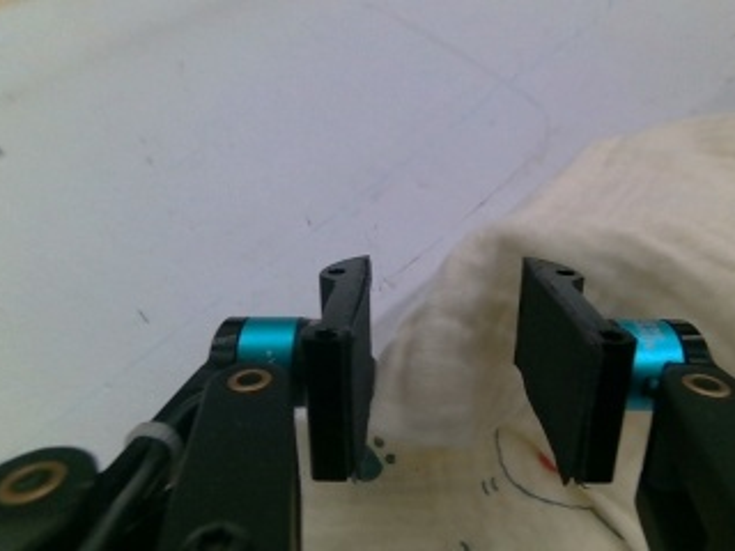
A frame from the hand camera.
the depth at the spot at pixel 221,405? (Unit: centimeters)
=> 6.6 cm
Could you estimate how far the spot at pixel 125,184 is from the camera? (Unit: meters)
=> 0.199 m
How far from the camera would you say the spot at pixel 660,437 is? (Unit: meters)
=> 0.066 m
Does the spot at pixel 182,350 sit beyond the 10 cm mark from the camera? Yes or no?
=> yes
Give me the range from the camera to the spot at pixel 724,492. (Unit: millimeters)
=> 50 mm
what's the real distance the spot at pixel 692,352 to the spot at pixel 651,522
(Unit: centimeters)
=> 2.7 cm
